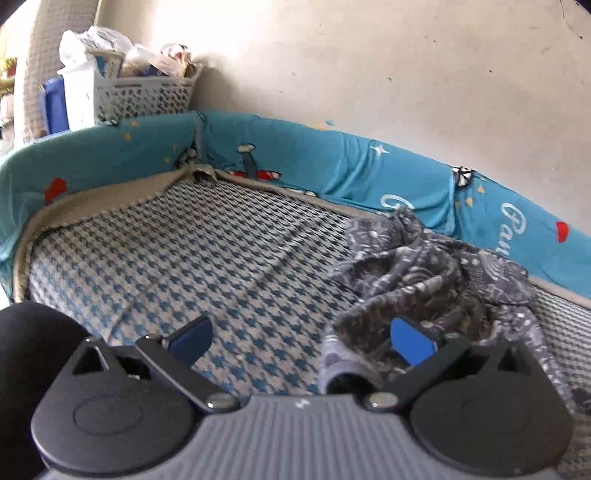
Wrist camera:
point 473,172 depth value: 54 centimetres.
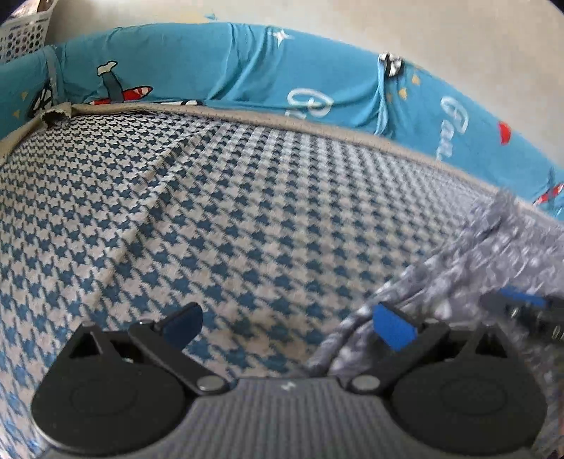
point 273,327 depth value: 17 centimetres.
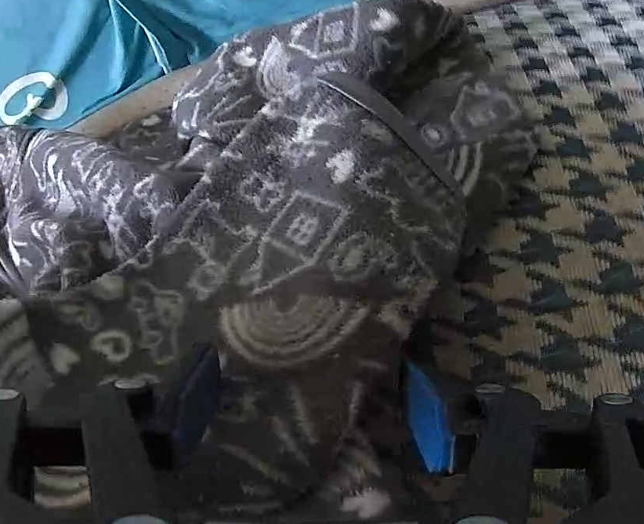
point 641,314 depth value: 17 centimetres.
